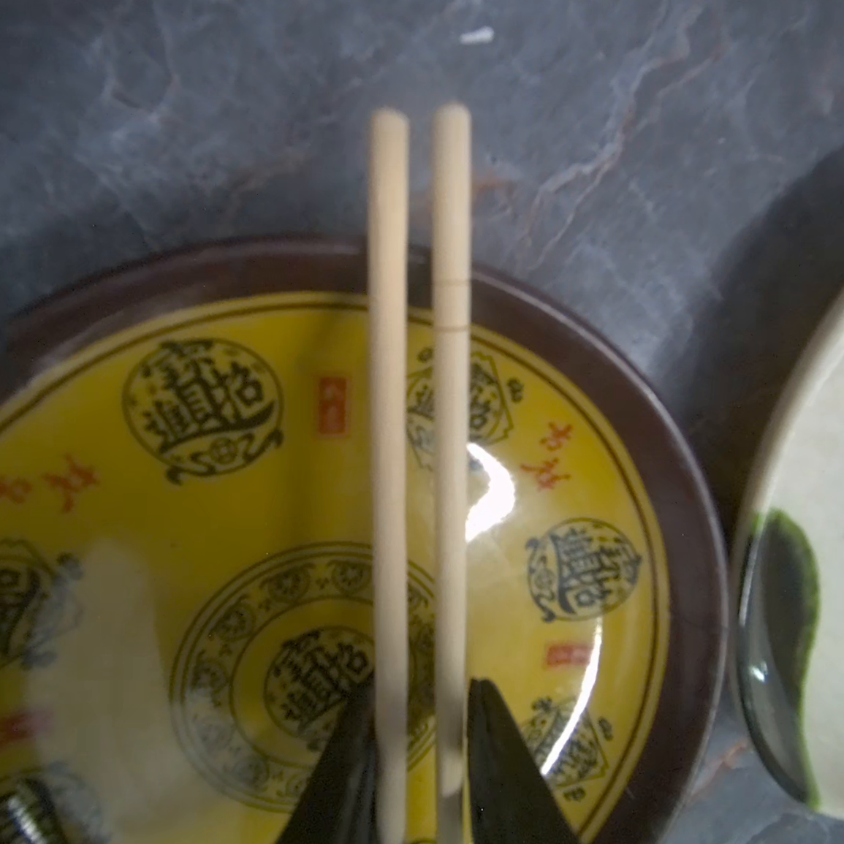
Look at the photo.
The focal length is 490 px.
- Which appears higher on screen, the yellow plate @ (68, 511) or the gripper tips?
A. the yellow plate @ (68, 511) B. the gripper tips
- A
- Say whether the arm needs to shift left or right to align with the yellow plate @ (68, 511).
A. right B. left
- B
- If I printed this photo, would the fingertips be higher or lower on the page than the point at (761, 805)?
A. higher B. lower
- A
